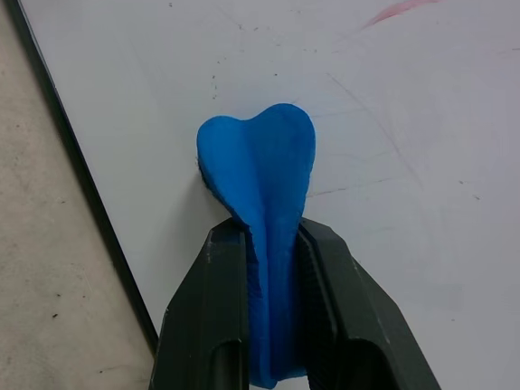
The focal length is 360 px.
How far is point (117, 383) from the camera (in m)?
0.118
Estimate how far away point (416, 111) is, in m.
0.102
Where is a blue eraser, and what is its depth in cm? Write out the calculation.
Pixel: (255, 161)
Edge pixels: (251, 119), (301, 374)
Size in pixels = √((301 - 251)² + (374 - 119)²) = 260 px
Physical size ≈ 6.7 cm
Depth = focal length · physical size / size in pixels = 360 · 6.7 / 260 = 9.3 cm
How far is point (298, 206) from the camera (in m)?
0.087
